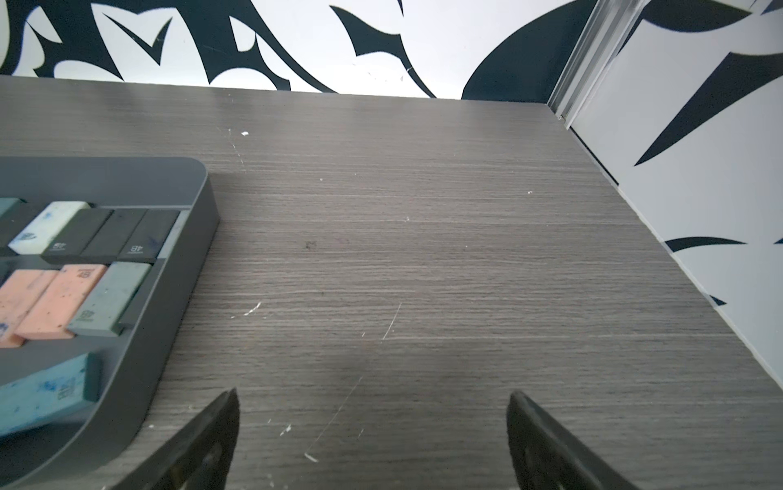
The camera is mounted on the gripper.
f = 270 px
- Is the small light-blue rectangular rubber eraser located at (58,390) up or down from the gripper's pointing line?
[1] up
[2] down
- [2]
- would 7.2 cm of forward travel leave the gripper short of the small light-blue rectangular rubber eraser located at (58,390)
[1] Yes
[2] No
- [2]
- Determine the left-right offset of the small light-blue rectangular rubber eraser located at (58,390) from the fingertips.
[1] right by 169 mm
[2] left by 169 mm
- [2]
